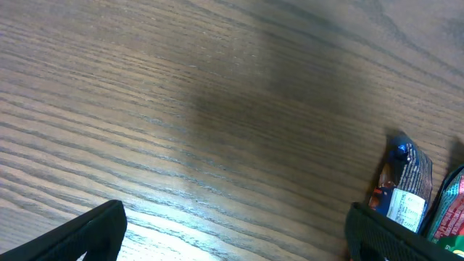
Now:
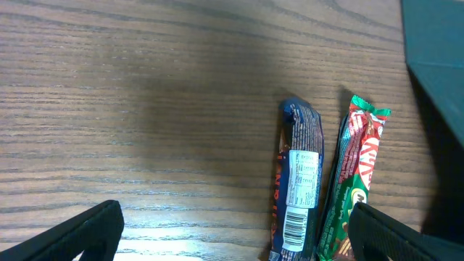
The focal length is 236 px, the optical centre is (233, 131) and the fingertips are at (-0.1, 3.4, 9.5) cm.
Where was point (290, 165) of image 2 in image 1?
[391, 203]
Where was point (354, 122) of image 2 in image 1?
out of view
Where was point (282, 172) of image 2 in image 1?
[378, 207]
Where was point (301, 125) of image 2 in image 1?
[416, 167]
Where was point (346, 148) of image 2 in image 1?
[450, 203]
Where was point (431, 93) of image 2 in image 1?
out of view
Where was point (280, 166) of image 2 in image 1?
[378, 200]
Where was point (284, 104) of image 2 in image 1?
[399, 141]
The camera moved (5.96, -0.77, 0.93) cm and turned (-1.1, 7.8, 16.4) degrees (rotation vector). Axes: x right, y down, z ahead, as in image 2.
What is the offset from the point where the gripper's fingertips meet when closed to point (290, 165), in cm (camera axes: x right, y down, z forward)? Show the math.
Same point in image 1: (391, 203)
Lens distortion: small
Without the rotation = (391, 203) rotated by (1.1, -7.8, -16.4) degrees = (360, 153)
Parallax in x = 360 − 290 = 70 px
Pixels from centre = 360 − 233 = 127 px
Depth = (focal length × move right − pixels from centre × move ahead) ÷ parallax = (236 × 5.96 − 127 × 0.93) ÷ 70 = (1406.56 − 118.11) ÷ 70 = 1288.45 ÷ 70 = 18.4 cm
Right of the camera = (x − centre x) × depth ÷ focal length = (290 − 233) × 18.4 ÷ 236 = 4.4 cm
Down from the camera = (y − centre y) × depth ÷ focal length = (165 − 131) × 18.4 ÷ 236 = 2.7 cm
From the fingertips = (right, down, depth) − fingertips = (4.4, 2.7, 18.4) − (-0.1, 3.4, 9.5) = (4.5, -0.7, 8.9) cm
Between the fingers? no
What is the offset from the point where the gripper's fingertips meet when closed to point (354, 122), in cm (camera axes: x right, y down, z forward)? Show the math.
Same point in image 1: out of view, so can't triangulate
Estimated depth ≈ 19.4 cm
Right of the camera = (x − centre x) × depth ÷ focal length = (354 − 233) × 19.4 ÷ 236 = 9.9 cm
Down from the camera = (y − centre y) × depth ÷ focal length = (122 − 131) × 19.4 ÷ 236 = -0.7 cm
From the fingertips = (right, down, depth) − fingertips = (9.9, -0.7, 19.4) − (-0.1, 3.4, 9.5) = (10.0, -4.1, 9.9) cm
Between the fingers? no
